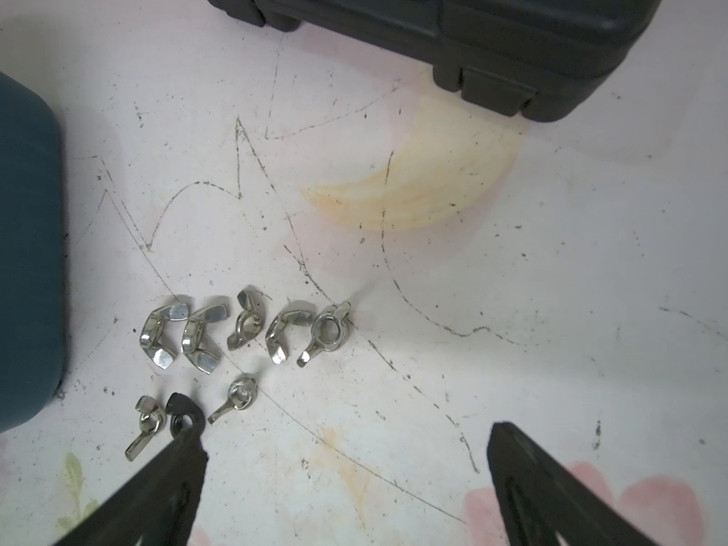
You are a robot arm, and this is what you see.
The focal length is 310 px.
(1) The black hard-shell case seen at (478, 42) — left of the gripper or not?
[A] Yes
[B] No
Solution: B
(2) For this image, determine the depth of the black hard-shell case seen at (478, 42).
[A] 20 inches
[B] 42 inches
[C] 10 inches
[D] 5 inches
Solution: D
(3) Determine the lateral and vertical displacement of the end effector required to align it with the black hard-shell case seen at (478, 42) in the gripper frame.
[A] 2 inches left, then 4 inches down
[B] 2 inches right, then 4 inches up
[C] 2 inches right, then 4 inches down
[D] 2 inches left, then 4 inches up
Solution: B
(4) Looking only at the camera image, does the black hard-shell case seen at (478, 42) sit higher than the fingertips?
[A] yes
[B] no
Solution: A
